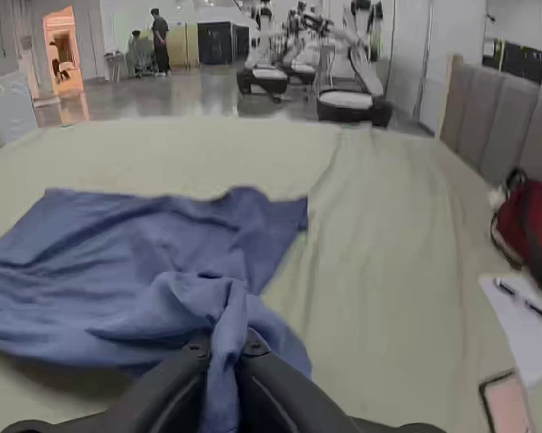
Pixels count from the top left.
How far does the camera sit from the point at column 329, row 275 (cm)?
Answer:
39.4cm
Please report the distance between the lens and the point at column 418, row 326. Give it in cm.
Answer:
32.6cm
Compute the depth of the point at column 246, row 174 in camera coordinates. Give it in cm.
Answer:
63.1cm
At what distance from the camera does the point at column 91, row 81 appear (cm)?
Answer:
541.6cm
